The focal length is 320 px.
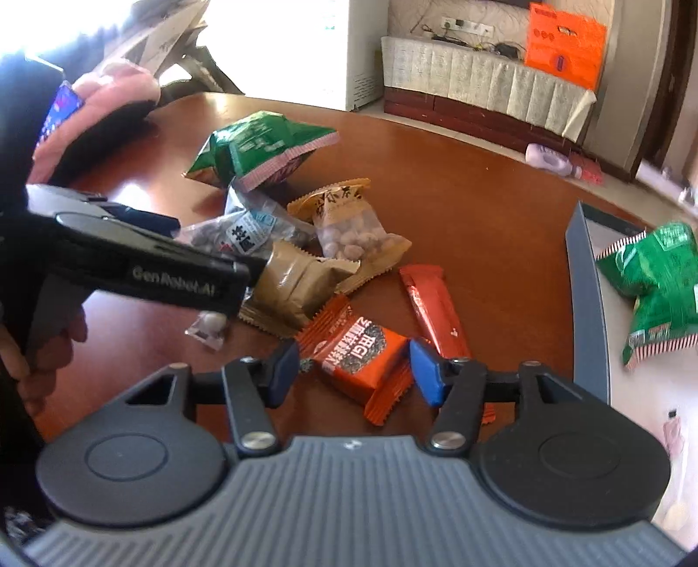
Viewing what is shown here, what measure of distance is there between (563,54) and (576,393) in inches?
72.45

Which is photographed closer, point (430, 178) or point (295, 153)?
point (295, 153)

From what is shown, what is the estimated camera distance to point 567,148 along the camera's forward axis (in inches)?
55.97

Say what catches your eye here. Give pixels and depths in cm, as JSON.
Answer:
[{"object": "grey box", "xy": [588, 305], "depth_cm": 17.8}, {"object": "orange packet", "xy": [362, 353], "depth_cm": 14.0}]

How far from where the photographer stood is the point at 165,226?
215mm

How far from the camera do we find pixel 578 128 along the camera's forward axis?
128.7 centimetres

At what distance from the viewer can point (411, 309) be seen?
21.1 centimetres

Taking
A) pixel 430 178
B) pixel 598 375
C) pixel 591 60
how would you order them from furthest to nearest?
pixel 591 60, pixel 430 178, pixel 598 375

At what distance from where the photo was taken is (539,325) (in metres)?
0.199

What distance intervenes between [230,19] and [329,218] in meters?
2.432

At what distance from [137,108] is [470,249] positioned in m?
0.618

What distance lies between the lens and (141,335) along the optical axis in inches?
7.29

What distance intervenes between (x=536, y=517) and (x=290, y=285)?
0.159 m

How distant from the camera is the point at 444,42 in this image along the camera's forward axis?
1608 mm

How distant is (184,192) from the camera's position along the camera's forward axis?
1.028ft

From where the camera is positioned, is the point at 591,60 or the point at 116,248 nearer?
the point at 116,248

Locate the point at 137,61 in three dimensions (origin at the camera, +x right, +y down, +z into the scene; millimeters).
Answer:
(-714, -687, 718)

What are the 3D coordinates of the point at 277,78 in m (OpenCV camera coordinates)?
(-0.517, -1.288, 1.873)
